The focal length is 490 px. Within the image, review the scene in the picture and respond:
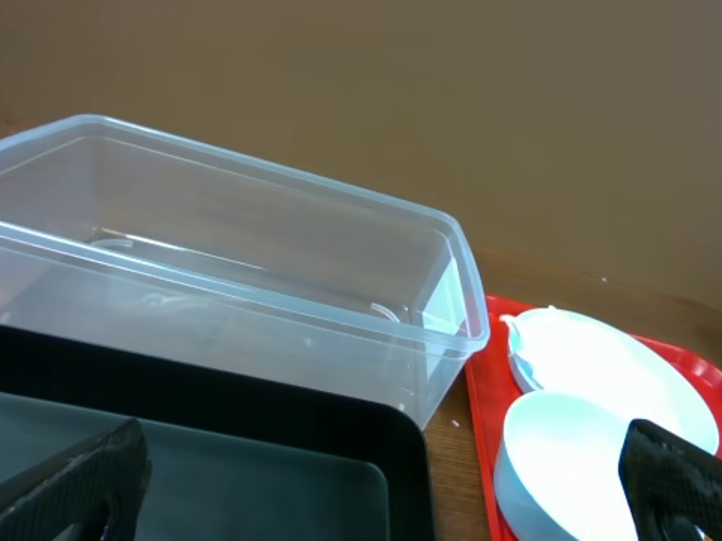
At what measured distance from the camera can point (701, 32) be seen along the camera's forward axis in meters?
0.50

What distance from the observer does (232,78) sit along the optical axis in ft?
1.83

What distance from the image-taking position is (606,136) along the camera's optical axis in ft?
1.84

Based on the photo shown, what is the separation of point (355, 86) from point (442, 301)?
302 mm

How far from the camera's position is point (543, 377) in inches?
16.34

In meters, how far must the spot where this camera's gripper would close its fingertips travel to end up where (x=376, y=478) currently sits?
0.21

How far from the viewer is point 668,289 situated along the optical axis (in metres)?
0.66

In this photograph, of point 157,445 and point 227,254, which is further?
point 227,254

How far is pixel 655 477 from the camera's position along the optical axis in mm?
80

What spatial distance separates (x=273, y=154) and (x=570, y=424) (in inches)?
17.49

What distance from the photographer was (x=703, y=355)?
0.54 meters

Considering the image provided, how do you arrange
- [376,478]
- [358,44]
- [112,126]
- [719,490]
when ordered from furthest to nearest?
[358,44], [112,126], [376,478], [719,490]

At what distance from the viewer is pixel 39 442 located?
0.847 feet

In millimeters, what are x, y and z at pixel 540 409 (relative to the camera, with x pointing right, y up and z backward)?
(120, -93, -317)

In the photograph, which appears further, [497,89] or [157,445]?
[497,89]

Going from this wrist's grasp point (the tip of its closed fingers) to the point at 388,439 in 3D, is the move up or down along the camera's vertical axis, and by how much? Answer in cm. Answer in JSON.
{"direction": "down", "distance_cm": 6.6}

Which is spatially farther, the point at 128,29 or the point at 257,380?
the point at 128,29

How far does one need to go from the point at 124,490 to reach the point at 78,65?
0.60m

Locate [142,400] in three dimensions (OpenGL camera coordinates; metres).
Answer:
(-0.123, -0.074, -0.282)

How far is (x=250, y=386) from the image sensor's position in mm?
279

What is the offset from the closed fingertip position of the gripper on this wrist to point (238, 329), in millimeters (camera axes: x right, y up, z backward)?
(-72, 1, -180)

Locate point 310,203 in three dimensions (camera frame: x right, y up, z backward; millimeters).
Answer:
(-42, 56, -413)

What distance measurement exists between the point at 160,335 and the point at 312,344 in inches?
3.55

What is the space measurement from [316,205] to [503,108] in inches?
10.93

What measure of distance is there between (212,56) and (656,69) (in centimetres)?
49.3

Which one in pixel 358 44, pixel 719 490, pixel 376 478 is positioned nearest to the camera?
pixel 719 490

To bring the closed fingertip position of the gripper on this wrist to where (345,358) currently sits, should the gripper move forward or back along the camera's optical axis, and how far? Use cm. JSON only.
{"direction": "forward", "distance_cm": 18.3}
